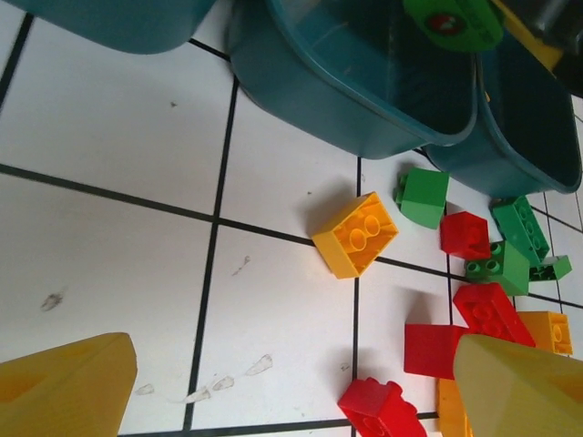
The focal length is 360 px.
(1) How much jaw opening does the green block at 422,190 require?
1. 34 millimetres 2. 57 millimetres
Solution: 1.
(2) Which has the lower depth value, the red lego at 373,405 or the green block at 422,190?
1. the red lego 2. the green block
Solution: 1.
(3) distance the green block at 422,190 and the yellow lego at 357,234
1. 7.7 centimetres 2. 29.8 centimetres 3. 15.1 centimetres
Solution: 1.
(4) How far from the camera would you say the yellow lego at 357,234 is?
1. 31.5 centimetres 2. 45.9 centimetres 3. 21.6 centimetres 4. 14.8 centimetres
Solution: 3.
